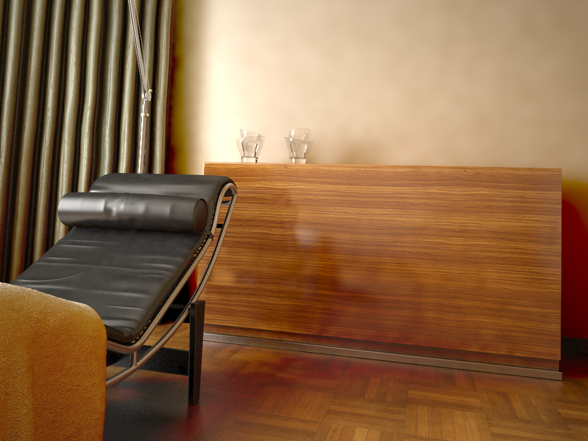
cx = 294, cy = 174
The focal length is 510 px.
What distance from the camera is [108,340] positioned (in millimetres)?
1282

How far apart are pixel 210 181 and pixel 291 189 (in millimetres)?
583

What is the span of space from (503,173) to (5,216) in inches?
94.6

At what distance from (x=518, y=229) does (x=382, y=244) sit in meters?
0.59

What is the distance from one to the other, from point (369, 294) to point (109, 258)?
118cm

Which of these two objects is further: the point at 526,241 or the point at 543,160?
the point at 543,160

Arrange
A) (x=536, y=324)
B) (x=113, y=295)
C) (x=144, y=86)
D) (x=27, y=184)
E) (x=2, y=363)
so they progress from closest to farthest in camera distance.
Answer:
1. (x=2, y=363)
2. (x=113, y=295)
3. (x=536, y=324)
4. (x=144, y=86)
5. (x=27, y=184)

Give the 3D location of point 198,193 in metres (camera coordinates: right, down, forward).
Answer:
(-0.37, 0.07, 1.95)

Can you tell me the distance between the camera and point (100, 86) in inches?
111

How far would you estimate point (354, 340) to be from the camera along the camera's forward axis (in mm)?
2375

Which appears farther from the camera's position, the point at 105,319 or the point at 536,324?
the point at 536,324

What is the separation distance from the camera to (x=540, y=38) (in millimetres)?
2664

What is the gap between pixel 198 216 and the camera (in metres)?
1.79

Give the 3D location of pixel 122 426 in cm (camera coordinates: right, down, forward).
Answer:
(-52, 76, 152)

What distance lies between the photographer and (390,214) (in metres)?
2.35

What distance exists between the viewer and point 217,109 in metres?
3.09

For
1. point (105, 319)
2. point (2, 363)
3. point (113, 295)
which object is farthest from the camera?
point (113, 295)

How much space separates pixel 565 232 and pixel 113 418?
7.29ft

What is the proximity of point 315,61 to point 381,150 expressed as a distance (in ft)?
2.14

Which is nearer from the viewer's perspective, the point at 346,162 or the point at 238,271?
the point at 238,271

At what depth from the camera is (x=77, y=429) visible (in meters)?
1.10

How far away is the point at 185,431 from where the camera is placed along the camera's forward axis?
151 centimetres

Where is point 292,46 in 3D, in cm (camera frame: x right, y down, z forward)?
(-1, -76, 300)
